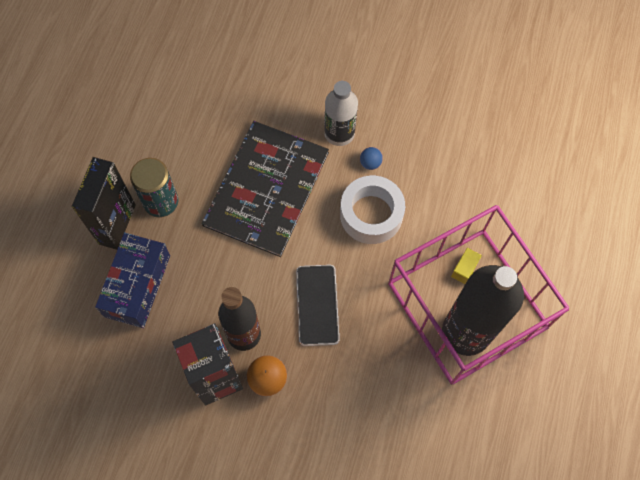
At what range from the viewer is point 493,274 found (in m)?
1.165

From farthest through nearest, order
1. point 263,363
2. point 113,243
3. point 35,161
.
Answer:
point 35,161
point 113,243
point 263,363

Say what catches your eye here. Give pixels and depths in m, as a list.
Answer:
- can (154,187): 1.386 m

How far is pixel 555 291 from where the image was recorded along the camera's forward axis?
1.324m

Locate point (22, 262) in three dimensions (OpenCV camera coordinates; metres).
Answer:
(-0.537, 0.041, 1.466)

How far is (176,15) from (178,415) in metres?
0.806

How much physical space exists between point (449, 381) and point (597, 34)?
2.571 ft

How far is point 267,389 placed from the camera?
133.8cm

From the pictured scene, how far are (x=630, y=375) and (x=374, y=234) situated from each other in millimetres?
503

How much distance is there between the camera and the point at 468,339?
1.316 meters

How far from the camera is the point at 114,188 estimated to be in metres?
1.374

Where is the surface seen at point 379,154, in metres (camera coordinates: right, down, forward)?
(0.110, -0.158, 1.505)

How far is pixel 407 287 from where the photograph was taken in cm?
145.4

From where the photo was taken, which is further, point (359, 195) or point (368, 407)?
point (359, 195)

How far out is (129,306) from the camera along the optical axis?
137.0cm

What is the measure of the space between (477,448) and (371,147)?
56.8cm

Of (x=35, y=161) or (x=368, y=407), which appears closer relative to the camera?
(x=368, y=407)

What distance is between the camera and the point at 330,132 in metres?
1.514
